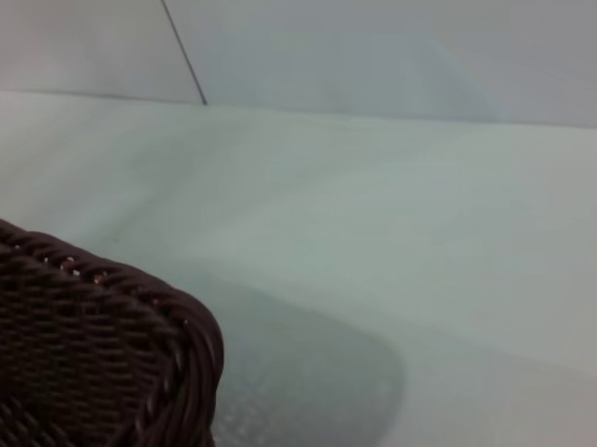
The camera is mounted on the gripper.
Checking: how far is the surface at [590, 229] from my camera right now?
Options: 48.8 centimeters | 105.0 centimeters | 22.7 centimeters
48.8 centimeters
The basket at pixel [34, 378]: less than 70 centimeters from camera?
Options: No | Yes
Yes
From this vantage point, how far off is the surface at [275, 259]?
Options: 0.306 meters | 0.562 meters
0.562 meters
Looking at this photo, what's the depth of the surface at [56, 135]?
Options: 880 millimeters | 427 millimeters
880 millimeters
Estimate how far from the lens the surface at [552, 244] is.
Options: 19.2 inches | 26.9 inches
19.2 inches
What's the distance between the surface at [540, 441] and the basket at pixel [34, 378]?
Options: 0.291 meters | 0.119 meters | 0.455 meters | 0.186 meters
0.291 meters
